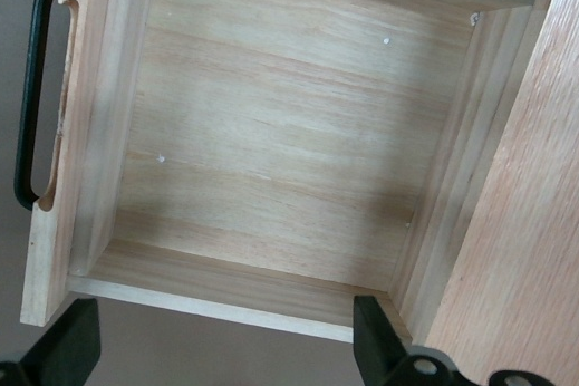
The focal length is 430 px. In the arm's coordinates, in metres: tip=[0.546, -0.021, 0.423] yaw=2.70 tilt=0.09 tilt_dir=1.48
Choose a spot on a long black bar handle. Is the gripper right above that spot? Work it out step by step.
Long black bar handle: pixel (32, 95)
Spot straight below the gripper: (231, 143)
Gap right in the image: about -0.142 m
Gap up in the image: about 0.049 m
Image right, in the arm's axes = (cos(yaw), sin(yaw)) = (cos(2.70), sin(2.70)) = (-0.904, 0.427)
Image up, in the arm's axes = (-sin(yaw), cos(yaw)) = (-0.427, -0.904)
Move = gap right * image right + gap up * image up = -0.142 * (-0.904, 0.427) + 0.049 * (-0.427, -0.904) = (0.107, -0.105) m
New position = tip + move = (0.546, -0.021) + (0.107, -0.105) = (0.653, -0.126) m
Length of the move = sqrt(0.107^2 + (-0.105)^2) = 0.150 m
Lined up (within 0.02 m)? 0.150 >= 0.02, so no
